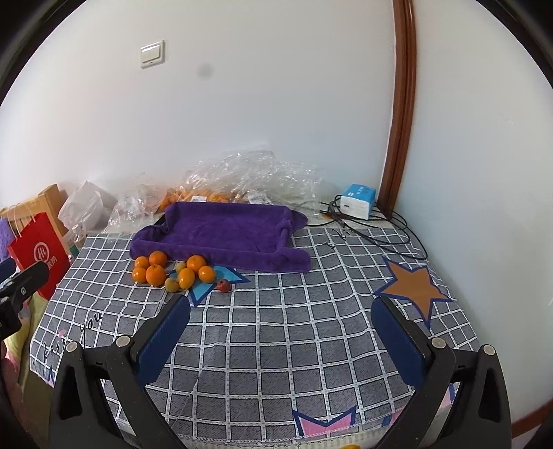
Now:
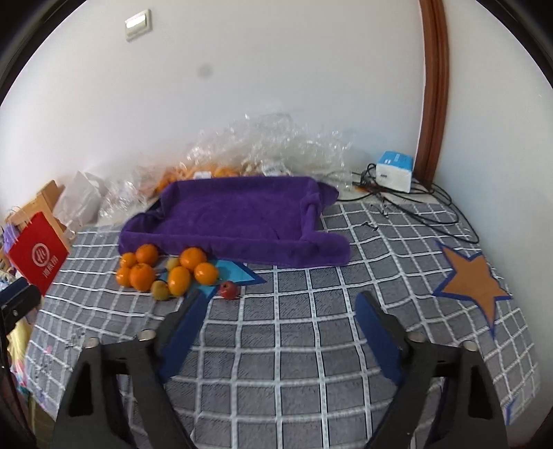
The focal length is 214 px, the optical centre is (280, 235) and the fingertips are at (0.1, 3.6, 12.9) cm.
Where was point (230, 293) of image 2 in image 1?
[225, 287]
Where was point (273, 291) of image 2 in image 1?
[255, 287]
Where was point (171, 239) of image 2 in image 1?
[178, 248]
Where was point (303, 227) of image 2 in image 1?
[278, 244]
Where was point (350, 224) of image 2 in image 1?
[314, 244]
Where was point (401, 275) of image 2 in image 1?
[347, 279]
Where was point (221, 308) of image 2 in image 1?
[218, 298]
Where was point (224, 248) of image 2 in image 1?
[219, 257]
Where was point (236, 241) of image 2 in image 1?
[228, 252]
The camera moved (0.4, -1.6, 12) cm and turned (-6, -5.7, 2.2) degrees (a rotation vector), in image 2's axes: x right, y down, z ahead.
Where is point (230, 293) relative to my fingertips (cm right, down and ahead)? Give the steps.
Same point in image 1: (225, 287)
Lens distortion: small
Without the rotation = (225, 287) rotated by (6, 5.7, -2.2) degrees = (250, 265)
Parallax in y = 265 − 293 = -28 px
Pixels from centre = 265 − 235 = 30 px
Depth = (focal length × move down − pixels from centre × move ahead) ÷ parallax = (214 × (-1.6) − 30 × 12) ÷ (-28) = (-342.4 − 360) ÷ (-28) = -702.4 ÷ (-28) = 25.1 cm
Right of the camera ≈ -6.1 cm
Down from the camera ≈ 7.0 cm
From the fingertips = (right, down, depth) − fingertips = (-6.1, 7.0, 25.1) − (0.1, 3.6, 12.9) = (-6.2, 3.4, 12.2) cm
Between the fingers? no
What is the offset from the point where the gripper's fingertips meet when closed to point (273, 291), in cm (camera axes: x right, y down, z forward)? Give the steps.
Same point in image 1: (255, 287)
Lens distortion: small
Without the rotation = (255, 287) rotated by (6, 5.7, -2.2) degrees = (278, 264)
Parallax in y = 264 − 291 = -27 px
Pixels from centre = 264 − 235 = 29 px
Depth = (focal length × move down − pixels from centre × move ahead) ÷ parallax = (214 × (-1.6) − 29 × 12) ÷ (-27) = (-342.4 − 348) ÷ (-27) = -690.4 ÷ (-27) = 25.6 cm
Right of the camera ≈ -0.8 cm
Down from the camera ≈ 6.9 cm
From the fingertips = (right, down, depth) − fingertips = (-0.8, 6.9, 25.6) − (0.1, 3.6, 12.9) = (-0.9, 3.3, 12.7) cm
Between the fingers? no
